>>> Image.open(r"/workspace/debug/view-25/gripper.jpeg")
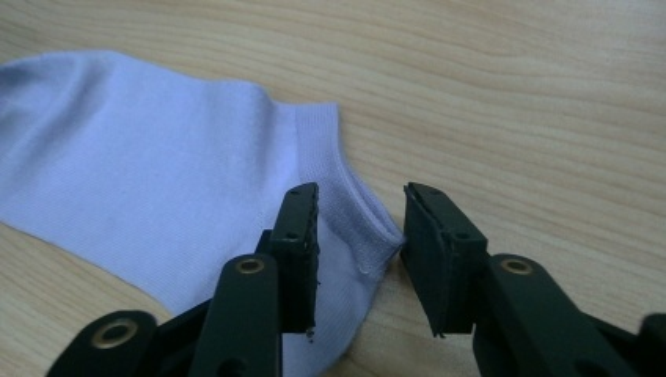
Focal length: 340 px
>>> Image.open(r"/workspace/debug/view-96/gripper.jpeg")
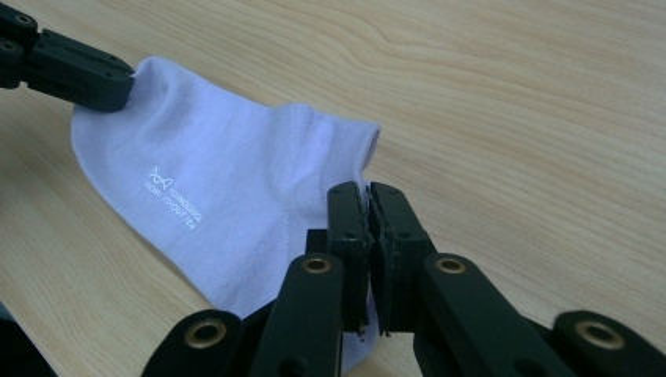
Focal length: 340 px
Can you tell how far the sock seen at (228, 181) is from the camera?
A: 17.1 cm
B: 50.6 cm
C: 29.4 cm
A
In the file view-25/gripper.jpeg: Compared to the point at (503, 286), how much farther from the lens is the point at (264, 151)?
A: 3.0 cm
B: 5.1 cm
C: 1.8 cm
B
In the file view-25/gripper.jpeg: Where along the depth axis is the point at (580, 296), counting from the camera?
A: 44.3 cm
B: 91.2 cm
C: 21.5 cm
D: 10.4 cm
D
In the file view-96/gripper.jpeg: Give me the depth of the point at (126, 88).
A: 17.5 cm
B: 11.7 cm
A
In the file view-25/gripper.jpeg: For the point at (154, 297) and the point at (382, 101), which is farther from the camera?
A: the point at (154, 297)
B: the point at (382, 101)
B
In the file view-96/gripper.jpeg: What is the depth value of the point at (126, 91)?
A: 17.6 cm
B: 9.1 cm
A
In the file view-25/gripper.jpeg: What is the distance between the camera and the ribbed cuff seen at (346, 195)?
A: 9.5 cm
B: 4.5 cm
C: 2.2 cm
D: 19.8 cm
A
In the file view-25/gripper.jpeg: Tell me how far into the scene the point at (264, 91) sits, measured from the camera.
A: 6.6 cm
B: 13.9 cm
B
